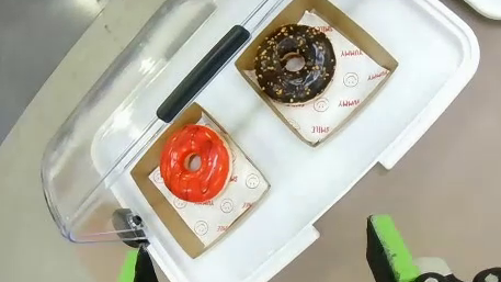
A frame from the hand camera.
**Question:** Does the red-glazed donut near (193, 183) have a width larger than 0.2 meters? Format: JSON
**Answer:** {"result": false}

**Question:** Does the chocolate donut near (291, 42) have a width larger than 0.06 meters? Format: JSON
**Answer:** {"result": true}

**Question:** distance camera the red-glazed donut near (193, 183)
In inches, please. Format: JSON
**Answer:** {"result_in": 18.0}

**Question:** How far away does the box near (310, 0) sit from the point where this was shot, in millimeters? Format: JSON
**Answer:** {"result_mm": 451}

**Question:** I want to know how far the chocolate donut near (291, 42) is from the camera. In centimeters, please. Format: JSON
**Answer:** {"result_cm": 43.9}

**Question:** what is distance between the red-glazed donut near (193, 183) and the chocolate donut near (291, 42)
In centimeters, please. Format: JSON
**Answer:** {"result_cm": 19.7}

